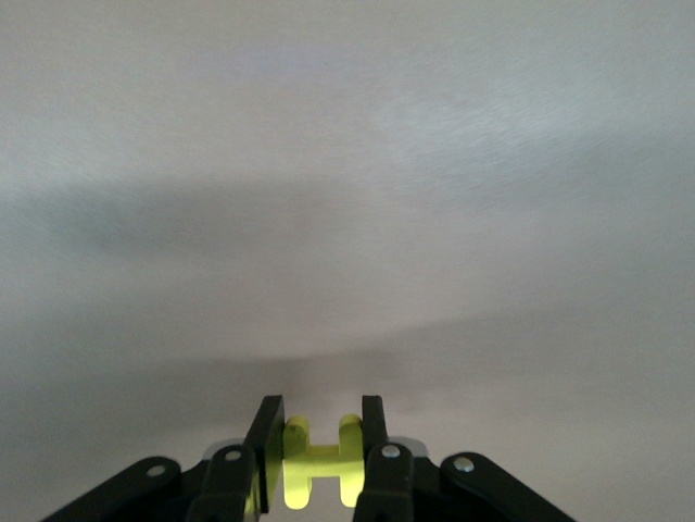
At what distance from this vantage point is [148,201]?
7.38 inches

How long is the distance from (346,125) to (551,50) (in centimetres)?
9.8

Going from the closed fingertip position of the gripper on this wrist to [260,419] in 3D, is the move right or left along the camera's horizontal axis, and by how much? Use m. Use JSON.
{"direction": "left", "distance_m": 0.019}

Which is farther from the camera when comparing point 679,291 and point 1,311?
point 679,291

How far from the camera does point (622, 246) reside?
0.21m

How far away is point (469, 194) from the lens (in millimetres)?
197

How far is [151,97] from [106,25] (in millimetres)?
32

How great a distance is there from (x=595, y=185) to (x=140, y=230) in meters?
0.21

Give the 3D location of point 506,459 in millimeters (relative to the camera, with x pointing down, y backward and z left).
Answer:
(107, -226, -85)

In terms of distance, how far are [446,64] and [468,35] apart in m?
0.02

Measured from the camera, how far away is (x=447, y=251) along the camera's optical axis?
0.662ft

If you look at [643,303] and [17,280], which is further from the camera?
[643,303]

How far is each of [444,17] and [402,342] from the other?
149 mm

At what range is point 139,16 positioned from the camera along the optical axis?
0.569ft

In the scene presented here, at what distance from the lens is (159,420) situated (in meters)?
0.21

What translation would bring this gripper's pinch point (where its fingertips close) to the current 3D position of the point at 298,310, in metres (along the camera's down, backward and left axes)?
(-0.037, -0.038, 0.014)

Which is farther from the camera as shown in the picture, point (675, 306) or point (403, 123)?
point (675, 306)

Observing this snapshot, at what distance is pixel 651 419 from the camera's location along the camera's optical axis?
22.9 cm

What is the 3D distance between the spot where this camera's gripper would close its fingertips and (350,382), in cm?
4.8

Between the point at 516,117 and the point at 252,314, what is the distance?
154 mm

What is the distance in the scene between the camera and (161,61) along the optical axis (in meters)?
0.18

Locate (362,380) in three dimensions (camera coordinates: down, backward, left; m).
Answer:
(0.059, -0.211, -0.006)

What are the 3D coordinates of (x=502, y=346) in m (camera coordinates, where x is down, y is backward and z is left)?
(0.043, -0.213, -0.078)

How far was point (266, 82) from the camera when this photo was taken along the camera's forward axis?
182 millimetres

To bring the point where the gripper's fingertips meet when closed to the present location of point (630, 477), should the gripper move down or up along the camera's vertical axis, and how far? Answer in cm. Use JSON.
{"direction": "down", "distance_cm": 6.2}
